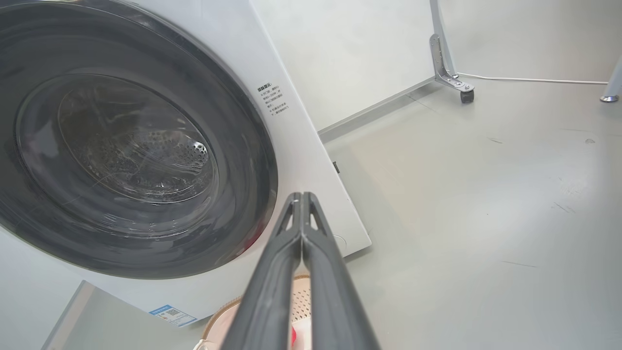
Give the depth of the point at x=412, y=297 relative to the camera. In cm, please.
50.1 centimeters

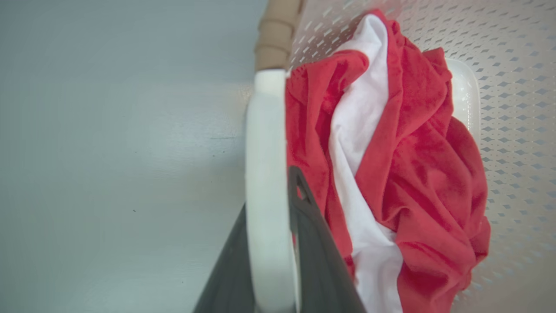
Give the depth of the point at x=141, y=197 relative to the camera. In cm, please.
18.1 centimeters

